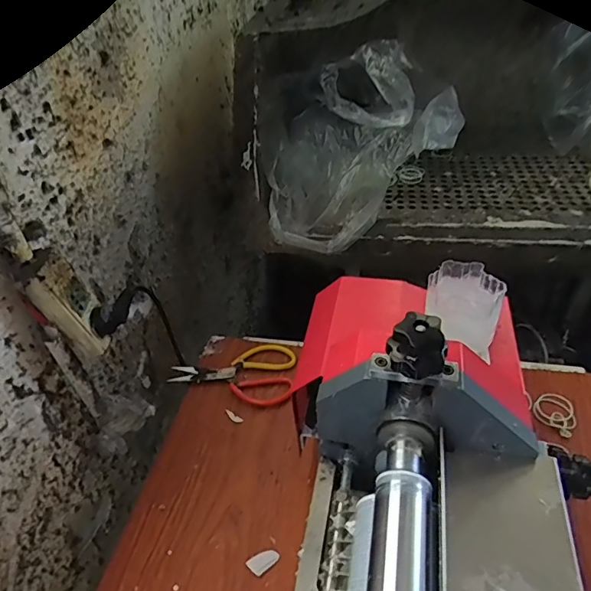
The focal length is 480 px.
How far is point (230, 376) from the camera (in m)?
0.755
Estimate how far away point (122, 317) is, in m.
0.667
